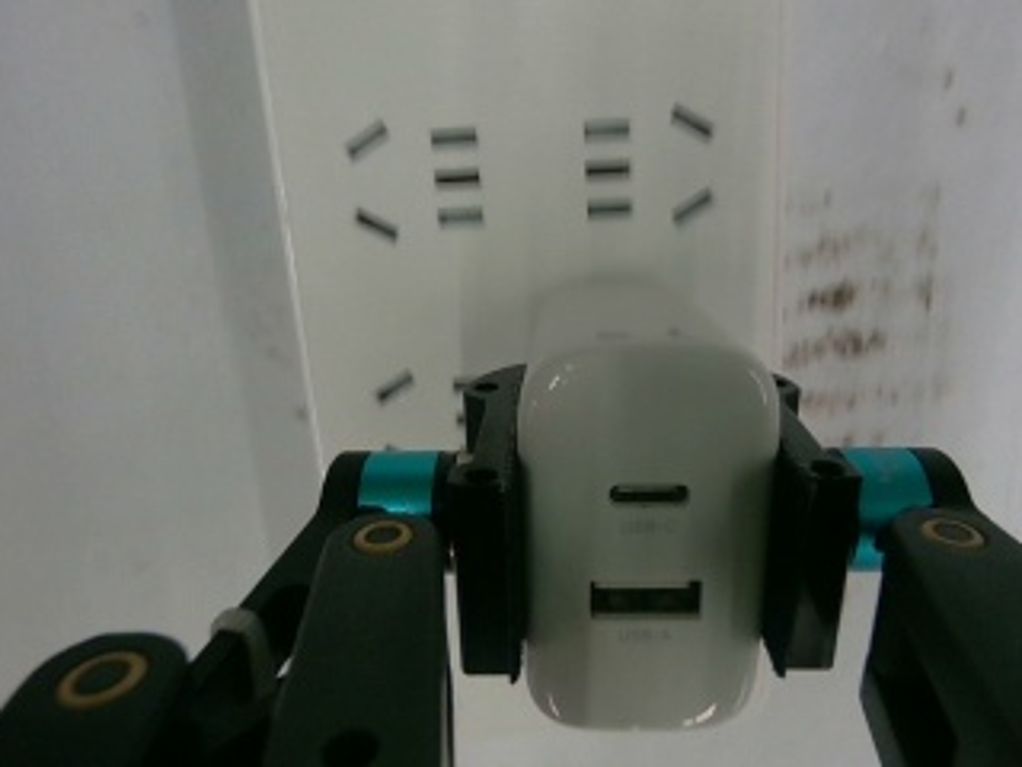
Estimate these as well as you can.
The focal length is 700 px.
Does the usb charger measure less than 0.01 m from side to side?
Answer:
no
how far away is the usb charger from the camera in this shot
Answer in a sentence.
Answer:
In camera coordinates, the usb charger has a depth of 0.083 m.
The length of the usb charger is what? Answer in a sentence.
Answer:
Judging from the image, the usb charger is about 0.070 m long.
